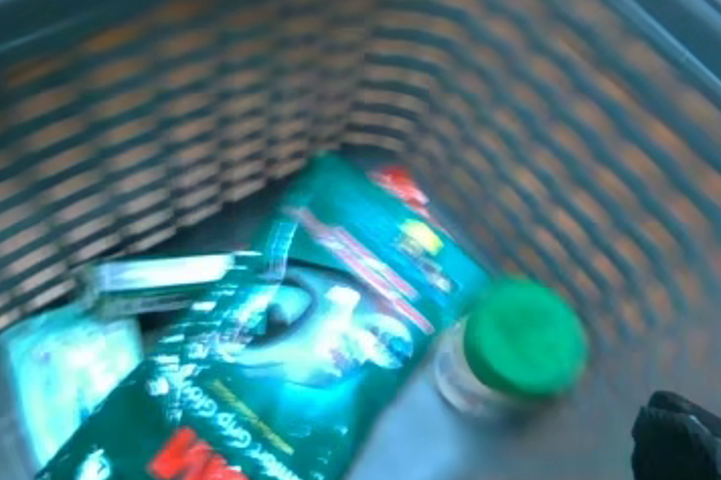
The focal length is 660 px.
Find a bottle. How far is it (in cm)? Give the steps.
Position in the image: (513, 351)
Edges: (462, 409), (564, 302)
Size in pixels = sqrt((564 - 462)^2 + (409 - 302)^2) = 148 px
Physical size ≈ 9.3 cm
Distance from the camera = focal length * physical size / size in pixels = 660 * 9.3 / 148 = 41.5 cm
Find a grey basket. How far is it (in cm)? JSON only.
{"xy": [418, 3], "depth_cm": 37.5}
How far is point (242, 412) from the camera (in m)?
0.38
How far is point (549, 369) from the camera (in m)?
0.38
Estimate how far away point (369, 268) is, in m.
0.44
